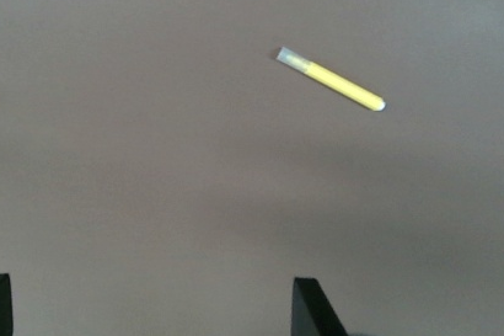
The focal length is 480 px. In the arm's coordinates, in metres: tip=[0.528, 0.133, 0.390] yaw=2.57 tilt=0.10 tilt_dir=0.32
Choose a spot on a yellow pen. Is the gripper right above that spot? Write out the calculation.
Yellow pen: at (332, 77)
Spot straight below the gripper: (197, 99)
Offset right in the picture ≈ 0.151 m
Offset up in the picture ≈ 0.024 m
Picture right, in the arm's axes = (cos(yaw), sin(yaw)) = (cos(2.57), sin(2.57)) = (-0.841, 0.541)
Picture up, in the arm's axes = (-sin(yaw), cos(yaw)) = (-0.541, -0.841)
Move = offset right × picture right + offset up × picture up = 0.151 × (-0.841, 0.541) + 0.024 × (-0.541, -0.841) = (-0.140, 0.062) m
Target = tip + move = (0.528, 0.133) + (-0.140, 0.062) = (0.388, 0.195) m
Length of the move = √((-0.140)² + 0.062²) = 0.153 m
Lined up (within 0.02 m)? 0.153 ≥ 0.02, so no
